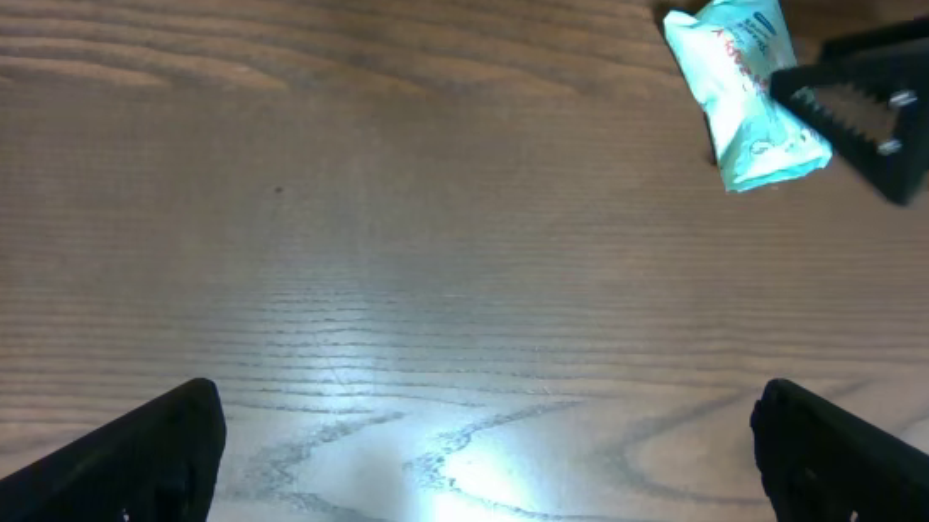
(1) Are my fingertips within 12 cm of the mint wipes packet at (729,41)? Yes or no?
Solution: No.
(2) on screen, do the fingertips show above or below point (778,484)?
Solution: Above.
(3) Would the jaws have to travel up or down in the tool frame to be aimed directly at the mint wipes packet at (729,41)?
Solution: Up.
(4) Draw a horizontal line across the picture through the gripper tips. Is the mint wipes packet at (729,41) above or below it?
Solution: Above.
